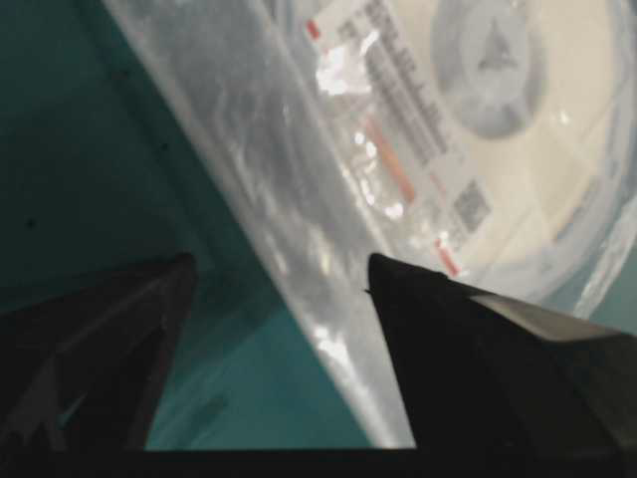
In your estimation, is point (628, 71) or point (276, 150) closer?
point (276, 150)

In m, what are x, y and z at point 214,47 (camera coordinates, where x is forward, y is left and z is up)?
(0.160, 0.023, 0.047)

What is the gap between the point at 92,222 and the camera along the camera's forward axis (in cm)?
14.7

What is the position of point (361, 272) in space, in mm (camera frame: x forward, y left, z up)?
(189, -16, -11)

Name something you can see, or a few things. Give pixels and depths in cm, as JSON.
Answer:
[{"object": "bag", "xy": [300, 199], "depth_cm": 17.7}]

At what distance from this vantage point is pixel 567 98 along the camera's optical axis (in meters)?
0.24

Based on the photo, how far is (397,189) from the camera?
19.6 cm

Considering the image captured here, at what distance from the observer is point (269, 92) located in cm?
16.9

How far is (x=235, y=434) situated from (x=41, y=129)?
0.09m

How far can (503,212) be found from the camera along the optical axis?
22.4cm

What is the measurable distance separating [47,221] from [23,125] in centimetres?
2.2

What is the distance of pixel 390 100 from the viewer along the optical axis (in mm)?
193

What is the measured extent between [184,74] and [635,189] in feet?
0.68

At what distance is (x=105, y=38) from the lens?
0.483 feet

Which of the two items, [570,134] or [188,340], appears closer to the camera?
[188,340]

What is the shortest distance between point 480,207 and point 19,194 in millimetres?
146

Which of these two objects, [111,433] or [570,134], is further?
[570,134]

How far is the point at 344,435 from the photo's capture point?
0.630ft
